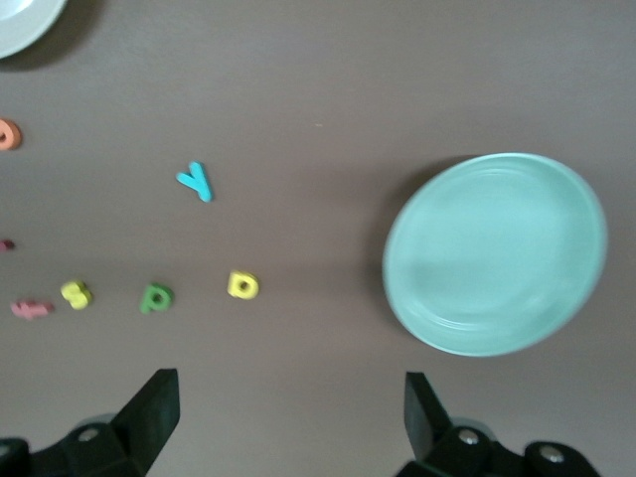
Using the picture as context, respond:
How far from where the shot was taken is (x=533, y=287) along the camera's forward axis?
380 millimetres

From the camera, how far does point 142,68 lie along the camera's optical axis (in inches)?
12.30

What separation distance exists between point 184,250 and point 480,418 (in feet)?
1.235

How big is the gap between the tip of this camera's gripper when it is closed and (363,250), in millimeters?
217

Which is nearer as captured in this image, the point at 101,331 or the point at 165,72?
the point at 165,72

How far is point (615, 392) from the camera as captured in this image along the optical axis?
0.430 m

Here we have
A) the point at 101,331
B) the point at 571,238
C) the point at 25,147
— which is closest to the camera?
the point at 25,147

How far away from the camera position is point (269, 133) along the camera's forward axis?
33.2 centimetres

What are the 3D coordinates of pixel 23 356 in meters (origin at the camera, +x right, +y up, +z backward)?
(-0.310, -0.121, -0.398)

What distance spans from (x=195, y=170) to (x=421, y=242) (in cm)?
21.5

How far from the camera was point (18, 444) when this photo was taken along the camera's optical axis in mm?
109

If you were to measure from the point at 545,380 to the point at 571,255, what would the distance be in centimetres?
15.3

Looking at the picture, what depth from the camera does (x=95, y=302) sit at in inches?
14.98

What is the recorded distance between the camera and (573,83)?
324mm

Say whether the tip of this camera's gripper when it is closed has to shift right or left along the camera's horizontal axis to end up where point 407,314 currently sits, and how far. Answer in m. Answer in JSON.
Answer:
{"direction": "right", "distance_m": 0.095}

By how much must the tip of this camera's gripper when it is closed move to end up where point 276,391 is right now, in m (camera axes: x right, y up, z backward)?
(-0.037, -0.106, -0.256)

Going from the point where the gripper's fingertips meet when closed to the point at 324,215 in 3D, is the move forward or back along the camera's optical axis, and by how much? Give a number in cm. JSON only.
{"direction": "forward", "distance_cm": 19.3}

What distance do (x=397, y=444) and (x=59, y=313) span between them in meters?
0.396

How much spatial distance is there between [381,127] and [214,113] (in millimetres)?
143

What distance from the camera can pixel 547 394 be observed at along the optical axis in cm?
42.9

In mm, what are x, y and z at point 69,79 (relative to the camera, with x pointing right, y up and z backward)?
(-207, 133, -314)

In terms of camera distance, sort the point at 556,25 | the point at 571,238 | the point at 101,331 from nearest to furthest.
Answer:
1. the point at 556,25
2. the point at 571,238
3. the point at 101,331

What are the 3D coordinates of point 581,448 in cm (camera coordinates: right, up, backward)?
(31.2, -24.9, -45.5)

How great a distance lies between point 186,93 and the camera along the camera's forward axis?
1.049 feet

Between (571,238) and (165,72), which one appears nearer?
(165,72)

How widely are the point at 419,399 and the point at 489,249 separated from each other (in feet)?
0.914

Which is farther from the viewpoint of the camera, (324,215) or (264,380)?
(264,380)
